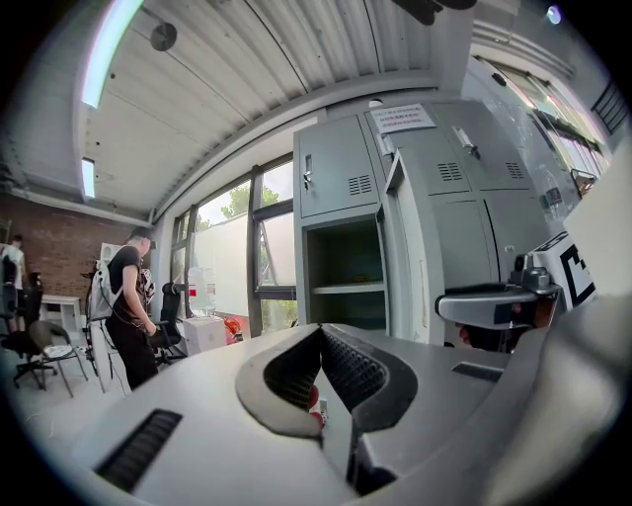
1. Can you tell how far the point at (262, 223) is from the camera, in centimetres?
158 cm
2. I want to know how far the point at (234, 217) is from the camera. (in centimetres)
180 cm
3. Report the depth value at the point at (348, 122). (in centimetres)
47 cm
4. Roughly how far is the point at (262, 223) from the point at (348, 122) in the actual scene, in centimetres?
134 cm
5. What's the depth of the point at (198, 198) in this frame, in centimetres?
210 cm
6. What's the camera depth reading for the point at (250, 327), in centimetres?
134 cm
7. What distance separates the point at (286, 314) from the camera, in centimetres?
140 cm
8. how far away is the point at (250, 327) from the point at (292, 305)
(in centimetres)
51 cm
